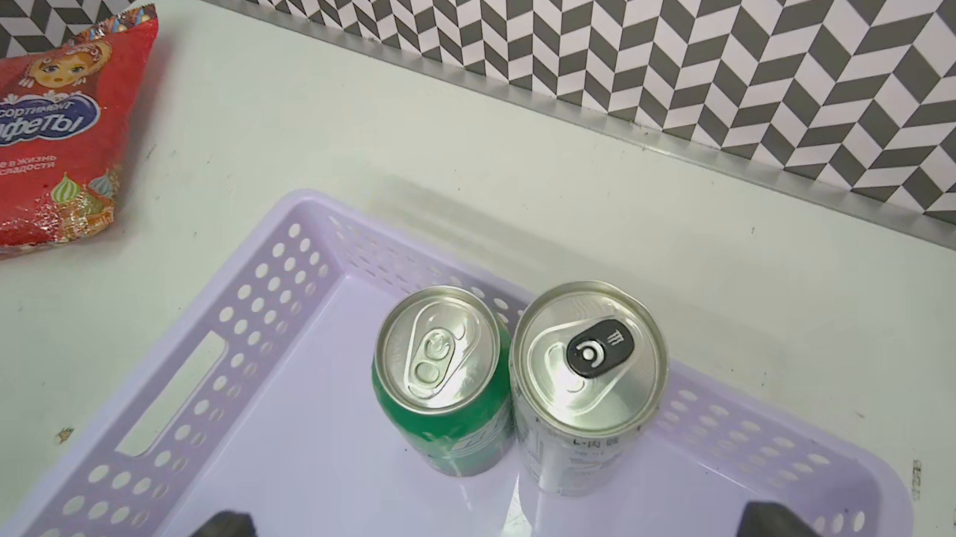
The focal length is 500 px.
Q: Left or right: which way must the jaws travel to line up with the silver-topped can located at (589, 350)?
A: Right!
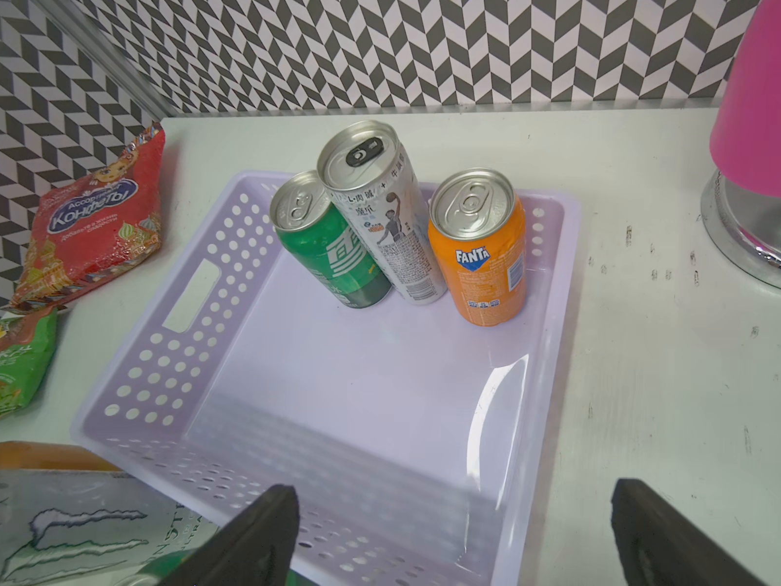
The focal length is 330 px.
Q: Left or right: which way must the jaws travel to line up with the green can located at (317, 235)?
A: Left!
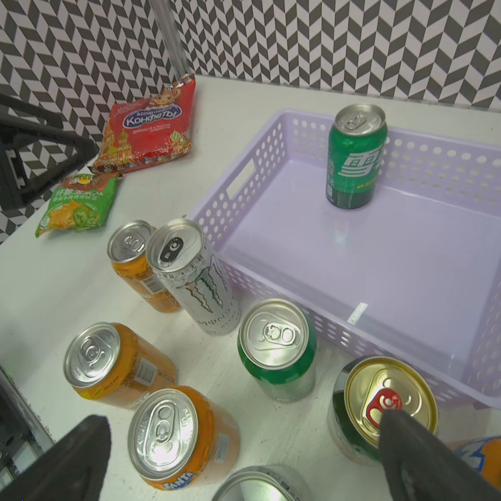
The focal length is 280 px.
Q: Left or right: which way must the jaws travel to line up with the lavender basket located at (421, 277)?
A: Right!
